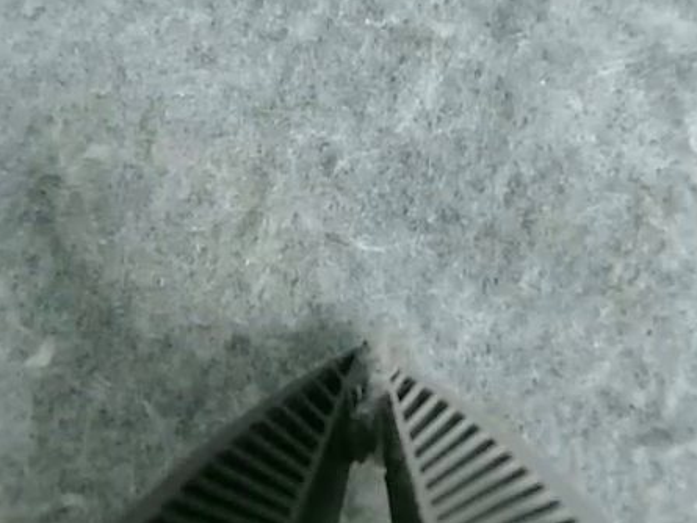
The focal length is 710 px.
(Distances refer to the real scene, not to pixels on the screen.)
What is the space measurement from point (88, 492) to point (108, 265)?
0.05 meters

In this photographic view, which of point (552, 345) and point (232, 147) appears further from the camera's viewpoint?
point (232, 147)

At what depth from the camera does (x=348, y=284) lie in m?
0.14

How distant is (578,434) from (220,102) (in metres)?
0.10

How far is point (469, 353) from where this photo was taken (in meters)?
0.14

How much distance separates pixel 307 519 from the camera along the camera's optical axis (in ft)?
0.31

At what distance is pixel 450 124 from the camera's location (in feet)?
0.46

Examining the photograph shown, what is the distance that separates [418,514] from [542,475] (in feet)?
0.06

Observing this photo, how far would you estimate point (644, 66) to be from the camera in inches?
5.10

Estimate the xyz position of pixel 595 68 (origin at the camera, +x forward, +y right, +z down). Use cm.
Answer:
(13.2, 4.7, -3.7)

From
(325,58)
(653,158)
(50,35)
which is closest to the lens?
(653,158)

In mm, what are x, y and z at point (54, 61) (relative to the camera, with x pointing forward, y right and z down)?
(168, -67, -46)

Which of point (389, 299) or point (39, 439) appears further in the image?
point (39, 439)

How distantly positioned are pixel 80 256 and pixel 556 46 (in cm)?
11.1

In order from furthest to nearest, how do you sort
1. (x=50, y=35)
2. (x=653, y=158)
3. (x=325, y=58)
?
(x=50, y=35), (x=325, y=58), (x=653, y=158)

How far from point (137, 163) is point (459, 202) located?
7.2 centimetres

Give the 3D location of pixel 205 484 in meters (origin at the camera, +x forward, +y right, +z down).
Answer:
(0.093, -0.018, 0.029)

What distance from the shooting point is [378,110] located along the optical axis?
14.4 cm

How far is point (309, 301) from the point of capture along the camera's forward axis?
145 mm

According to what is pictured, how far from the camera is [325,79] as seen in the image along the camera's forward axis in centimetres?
14.8

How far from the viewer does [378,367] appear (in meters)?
0.14

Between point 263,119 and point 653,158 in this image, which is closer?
point 653,158
